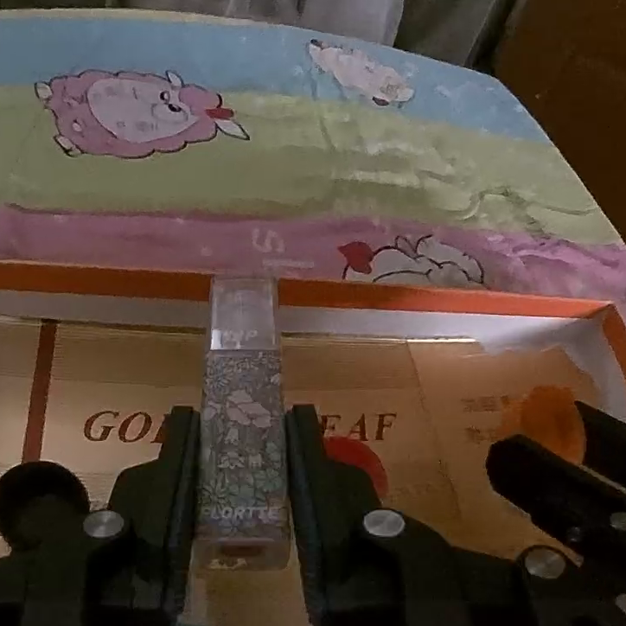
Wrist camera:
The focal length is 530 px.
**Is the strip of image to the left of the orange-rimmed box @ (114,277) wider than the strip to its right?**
no

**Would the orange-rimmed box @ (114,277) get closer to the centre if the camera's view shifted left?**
yes

